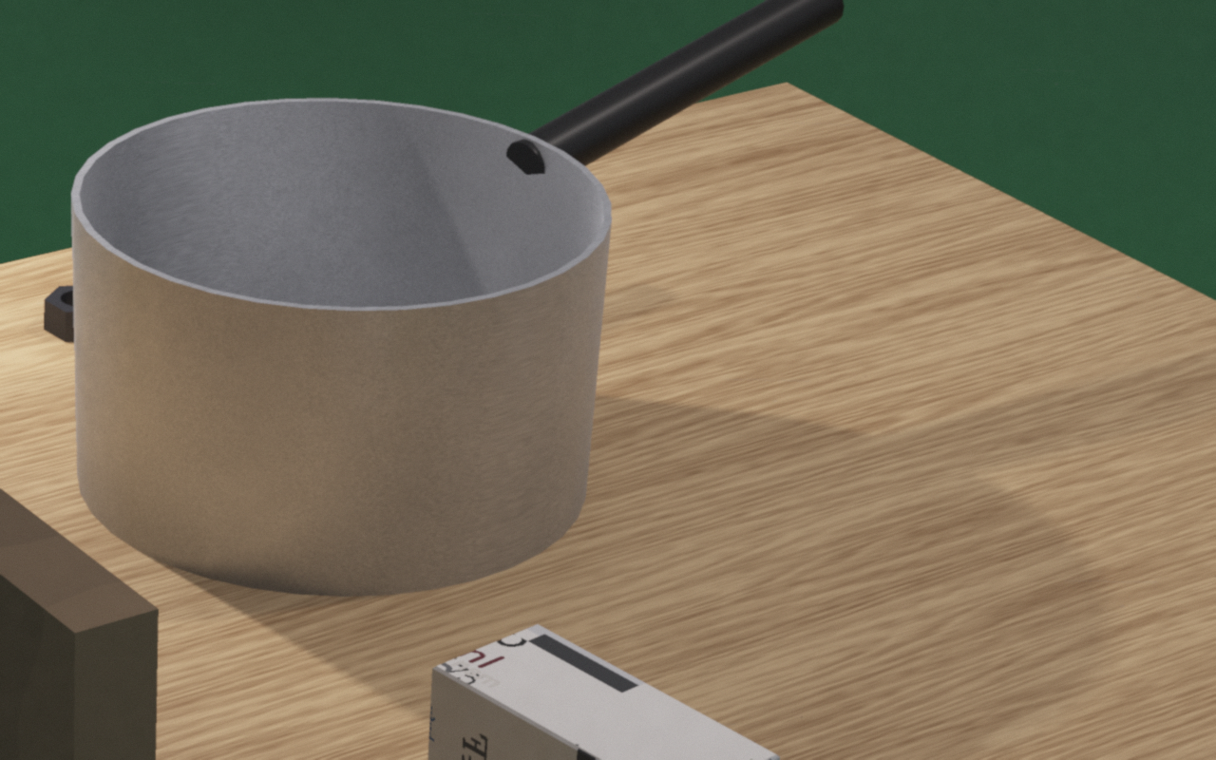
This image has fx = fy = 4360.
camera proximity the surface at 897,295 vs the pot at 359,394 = pot at 359,394
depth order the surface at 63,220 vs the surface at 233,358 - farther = surface at 63,220
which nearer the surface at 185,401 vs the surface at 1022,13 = surface at 185,401
